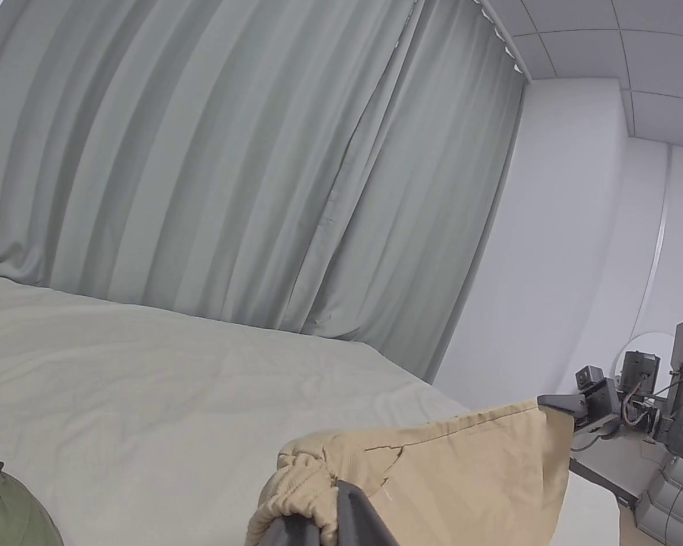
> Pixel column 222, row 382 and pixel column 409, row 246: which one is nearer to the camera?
pixel column 222, row 382
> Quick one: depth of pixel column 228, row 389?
63 centimeters
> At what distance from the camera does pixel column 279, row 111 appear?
115 centimeters
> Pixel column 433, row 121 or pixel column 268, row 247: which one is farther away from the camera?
pixel column 433, row 121
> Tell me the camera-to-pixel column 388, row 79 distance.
138 centimeters
